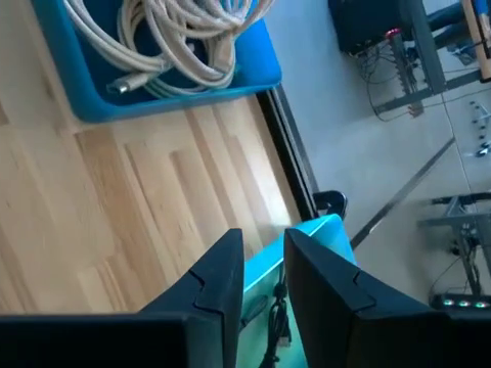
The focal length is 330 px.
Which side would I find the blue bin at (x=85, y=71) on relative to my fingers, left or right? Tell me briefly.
I'd say left.
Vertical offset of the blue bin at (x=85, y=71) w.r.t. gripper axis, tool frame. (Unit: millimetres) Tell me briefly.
Target offset 48 mm up.
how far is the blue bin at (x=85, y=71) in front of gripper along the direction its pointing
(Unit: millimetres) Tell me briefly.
That'd be 174 mm.
